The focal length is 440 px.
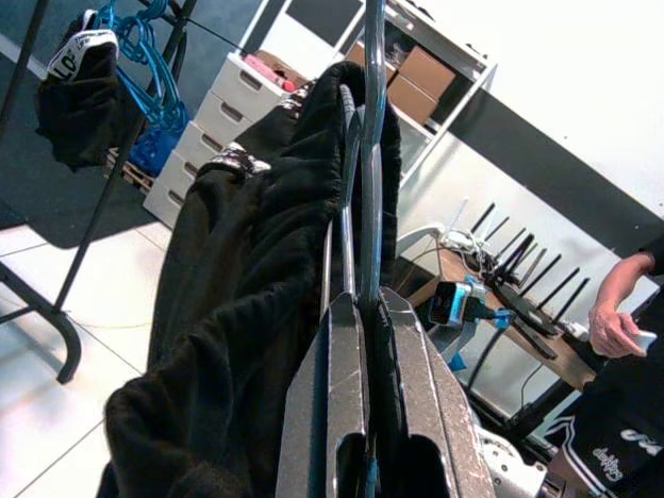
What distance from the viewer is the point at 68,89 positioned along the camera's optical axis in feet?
2.322

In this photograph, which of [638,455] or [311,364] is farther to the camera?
[638,455]

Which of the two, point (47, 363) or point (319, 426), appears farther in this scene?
point (47, 363)

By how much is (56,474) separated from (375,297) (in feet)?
3.383

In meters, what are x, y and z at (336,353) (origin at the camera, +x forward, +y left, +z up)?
(0.077, -0.001, -0.019)

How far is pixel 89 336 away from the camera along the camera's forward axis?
1.147 metres

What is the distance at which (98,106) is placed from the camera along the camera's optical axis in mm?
714

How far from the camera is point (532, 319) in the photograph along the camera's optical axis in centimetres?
134.6

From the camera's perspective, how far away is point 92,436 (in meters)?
0.952

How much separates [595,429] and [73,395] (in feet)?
3.781

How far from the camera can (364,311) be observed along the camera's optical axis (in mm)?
97

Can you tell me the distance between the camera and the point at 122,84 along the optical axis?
0.724m

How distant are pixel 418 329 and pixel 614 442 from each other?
3.394 feet

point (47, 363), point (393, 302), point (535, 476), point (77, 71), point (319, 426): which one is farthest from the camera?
point (47, 363)

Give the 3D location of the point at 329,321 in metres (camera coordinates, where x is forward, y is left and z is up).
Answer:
(0.086, 0.001, -0.014)

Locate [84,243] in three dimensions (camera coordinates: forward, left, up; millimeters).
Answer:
(932, 534, 13)

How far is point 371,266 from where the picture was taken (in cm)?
10.1

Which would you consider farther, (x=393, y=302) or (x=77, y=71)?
(x=77, y=71)

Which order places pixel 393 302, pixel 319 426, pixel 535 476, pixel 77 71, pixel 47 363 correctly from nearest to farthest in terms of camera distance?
1. pixel 319 426
2. pixel 393 302
3. pixel 535 476
4. pixel 77 71
5. pixel 47 363

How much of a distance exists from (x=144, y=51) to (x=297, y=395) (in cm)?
85.3

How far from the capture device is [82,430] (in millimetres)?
948

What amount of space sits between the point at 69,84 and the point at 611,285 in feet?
3.891

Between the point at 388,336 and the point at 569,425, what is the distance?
3.491 feet
